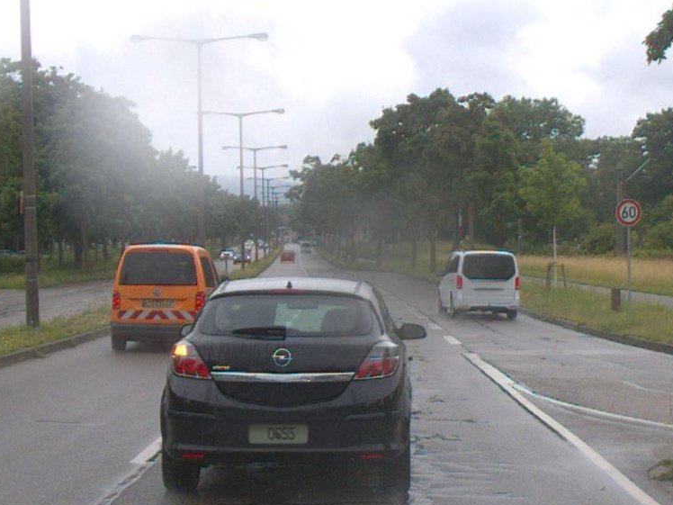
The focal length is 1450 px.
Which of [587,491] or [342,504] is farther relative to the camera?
[587,491]

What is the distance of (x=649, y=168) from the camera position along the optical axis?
33.4 meters

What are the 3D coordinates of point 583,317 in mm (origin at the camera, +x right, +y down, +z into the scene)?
(6285, 1567, 36643)

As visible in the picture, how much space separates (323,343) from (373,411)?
51cm

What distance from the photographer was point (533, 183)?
167 feet

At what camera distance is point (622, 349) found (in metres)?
27.9

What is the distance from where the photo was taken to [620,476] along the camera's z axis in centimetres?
1056

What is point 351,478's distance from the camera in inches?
346

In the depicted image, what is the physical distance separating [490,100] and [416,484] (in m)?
64.9

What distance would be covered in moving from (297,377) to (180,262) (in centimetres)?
1562

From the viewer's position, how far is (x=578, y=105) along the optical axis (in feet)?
110

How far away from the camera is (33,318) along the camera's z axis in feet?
88.0

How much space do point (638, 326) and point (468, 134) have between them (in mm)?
40823

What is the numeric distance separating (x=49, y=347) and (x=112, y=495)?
15657 mm

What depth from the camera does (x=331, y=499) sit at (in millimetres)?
9071

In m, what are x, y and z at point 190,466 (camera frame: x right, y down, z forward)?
(-0.89, 1.24, 8.87)

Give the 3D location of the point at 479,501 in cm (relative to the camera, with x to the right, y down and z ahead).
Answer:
(93, 154, 935)

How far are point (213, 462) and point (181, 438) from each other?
0.24 meters

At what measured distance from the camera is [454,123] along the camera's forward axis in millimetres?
73243
